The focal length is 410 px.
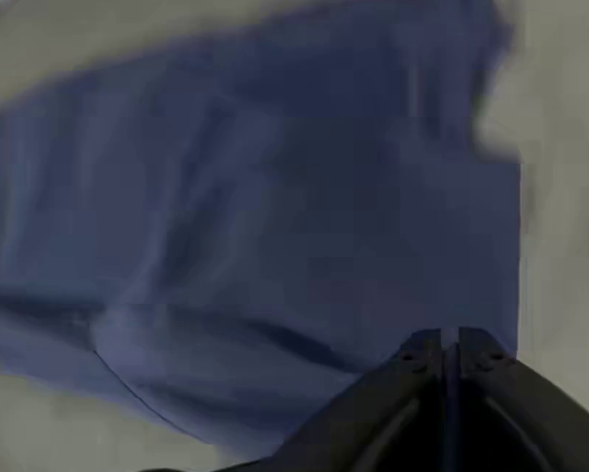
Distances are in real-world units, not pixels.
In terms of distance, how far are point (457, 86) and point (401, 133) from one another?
38 mm

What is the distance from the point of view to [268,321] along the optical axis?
0.19 meters

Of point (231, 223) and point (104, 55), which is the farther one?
point (104, 55)

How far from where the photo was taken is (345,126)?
0.20 meters

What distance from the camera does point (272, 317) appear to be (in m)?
0.19

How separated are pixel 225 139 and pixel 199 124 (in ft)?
0.08

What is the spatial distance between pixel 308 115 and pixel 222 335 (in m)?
0.12

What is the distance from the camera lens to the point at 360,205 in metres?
0.18

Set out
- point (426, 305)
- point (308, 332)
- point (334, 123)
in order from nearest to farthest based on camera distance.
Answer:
point (426, 305) < point (308, 332) < point (334, 123)

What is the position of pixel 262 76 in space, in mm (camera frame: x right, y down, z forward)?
(-23, -93, 239)

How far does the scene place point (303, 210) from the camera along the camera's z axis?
0.20 meters

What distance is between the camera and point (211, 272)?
0.21m

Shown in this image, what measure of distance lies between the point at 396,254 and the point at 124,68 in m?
0.27

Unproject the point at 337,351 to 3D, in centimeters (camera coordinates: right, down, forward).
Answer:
(1.6, 4.7, 17.0)

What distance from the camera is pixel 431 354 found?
0.303 feet

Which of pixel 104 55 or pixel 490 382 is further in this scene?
pixel 104 55

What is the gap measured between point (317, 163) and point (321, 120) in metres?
0.02

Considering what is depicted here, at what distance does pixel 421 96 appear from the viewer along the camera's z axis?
0.19 meters

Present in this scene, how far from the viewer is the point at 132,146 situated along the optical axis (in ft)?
0.88

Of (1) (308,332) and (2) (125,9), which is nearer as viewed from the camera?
(1) (308,332)

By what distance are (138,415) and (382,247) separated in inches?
6.26

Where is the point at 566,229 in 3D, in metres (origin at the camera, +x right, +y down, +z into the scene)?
(0.109, 0.001, 0.142)

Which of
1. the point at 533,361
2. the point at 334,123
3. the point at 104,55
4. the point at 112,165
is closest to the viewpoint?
the point at 533,361
